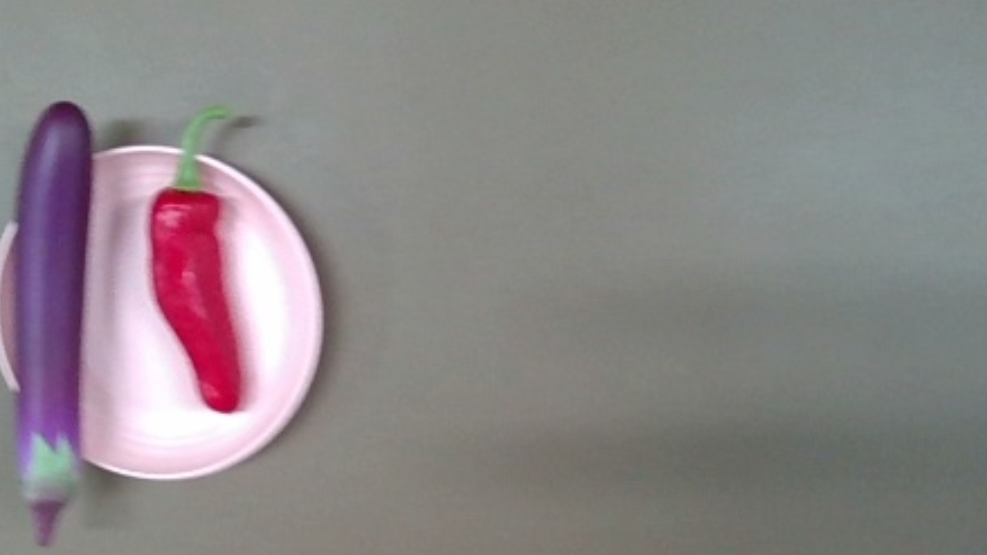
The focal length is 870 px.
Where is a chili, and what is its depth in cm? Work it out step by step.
Position in the image: (198, 306)
Endpoints: (177, 171), (208, 405)
Size in the image = √((208 - 177)² + (405 - 171)²) = 236 px
True size ≈ 13.6 cm
Depth = focal length × true size / size in the image = 870 × 13.6 / 236 = 50.1 cm
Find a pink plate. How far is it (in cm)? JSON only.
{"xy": [273, 293], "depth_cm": 52.3}
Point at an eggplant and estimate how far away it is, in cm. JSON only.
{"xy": [52, 306], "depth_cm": 47.8}
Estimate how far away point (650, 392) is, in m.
0.53
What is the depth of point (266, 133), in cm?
51.5
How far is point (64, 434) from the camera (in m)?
0.50
